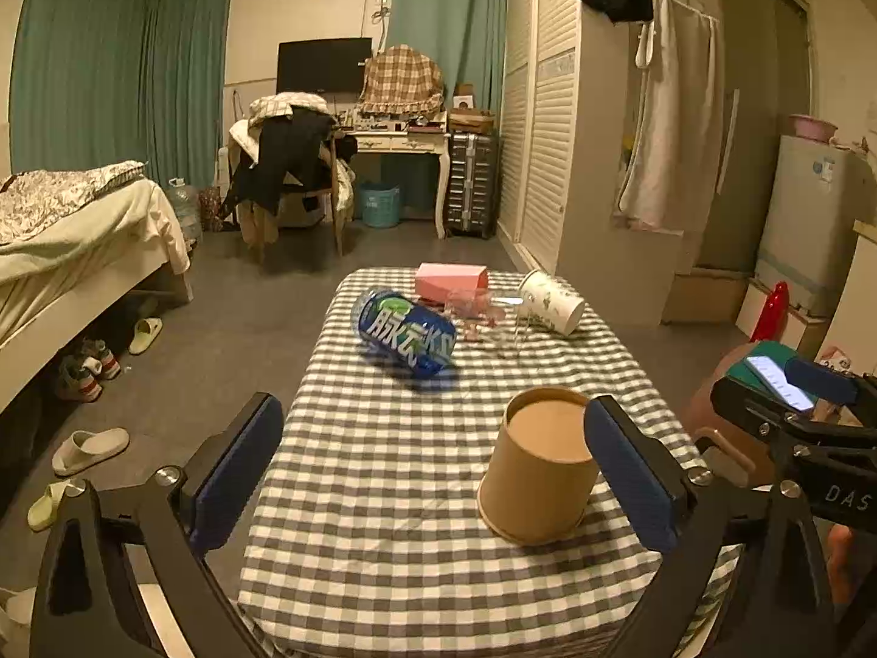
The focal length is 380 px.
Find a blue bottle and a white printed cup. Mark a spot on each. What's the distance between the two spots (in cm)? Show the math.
Blue bottle: pixel (405, 332), depth ≈ 37.6 cm
White printed cup: pixel (551, 301), depth ≈ 47.4 cm
Difference across the image ≈ 18.6 cm
Depth difference = 47.4 − 37.6 = 9.8 cm
Straight-line distance = √(difference across the image² + depth difference²) = √(18.6² + 9.8²) = 21.0 cm
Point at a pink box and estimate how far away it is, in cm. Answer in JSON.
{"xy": [451, 280], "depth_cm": 52.1}
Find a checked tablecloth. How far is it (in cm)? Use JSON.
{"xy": [385, 483], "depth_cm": 26.5}
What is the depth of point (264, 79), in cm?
242.5
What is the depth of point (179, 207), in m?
2.217
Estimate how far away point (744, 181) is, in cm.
128.6
